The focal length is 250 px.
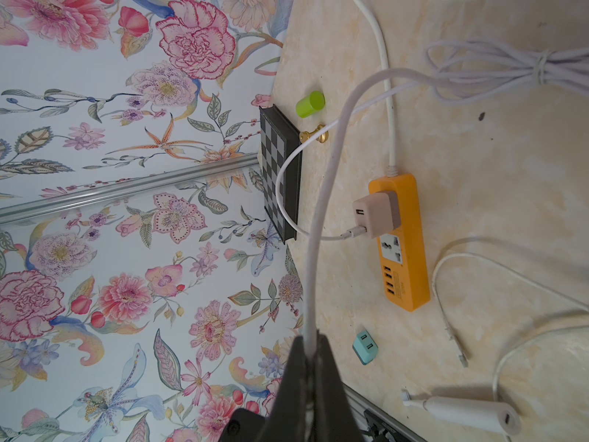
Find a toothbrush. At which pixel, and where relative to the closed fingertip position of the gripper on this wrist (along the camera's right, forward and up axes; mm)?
[469,413], offset (189, 174, -153)

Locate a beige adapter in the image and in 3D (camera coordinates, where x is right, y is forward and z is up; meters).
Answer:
(375, 215), at (0.088, 0.262, 0.006)

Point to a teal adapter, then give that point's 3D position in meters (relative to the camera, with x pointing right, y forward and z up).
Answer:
[364, 347], at (0.134, 0.469, -0.222)

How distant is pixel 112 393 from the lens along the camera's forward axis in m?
0.670

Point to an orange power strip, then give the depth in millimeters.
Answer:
(399, 245), 288 millimeters

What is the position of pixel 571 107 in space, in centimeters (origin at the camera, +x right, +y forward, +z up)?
(18.2, 14.8, 6.9)

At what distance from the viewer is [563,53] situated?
144mm

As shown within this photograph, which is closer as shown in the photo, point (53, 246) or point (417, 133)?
point (417, 133)

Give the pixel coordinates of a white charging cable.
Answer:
[332, 161]

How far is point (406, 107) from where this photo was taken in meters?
0.261

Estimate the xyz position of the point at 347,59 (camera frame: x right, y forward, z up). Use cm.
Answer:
(7.3, 32.4, 20.4)

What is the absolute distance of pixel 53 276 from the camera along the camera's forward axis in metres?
0.701

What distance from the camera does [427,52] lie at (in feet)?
0.732

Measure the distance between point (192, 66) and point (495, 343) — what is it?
2.046 ft

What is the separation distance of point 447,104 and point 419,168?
6.7 cm

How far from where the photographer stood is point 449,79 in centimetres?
21.2

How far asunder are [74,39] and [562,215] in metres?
0.626

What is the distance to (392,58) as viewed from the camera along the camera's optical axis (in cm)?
26.1

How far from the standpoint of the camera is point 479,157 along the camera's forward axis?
0.208 metres

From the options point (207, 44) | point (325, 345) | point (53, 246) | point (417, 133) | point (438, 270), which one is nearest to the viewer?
point (325, 345)

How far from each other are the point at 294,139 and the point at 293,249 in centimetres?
36.2

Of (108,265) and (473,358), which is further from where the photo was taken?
(108,265)
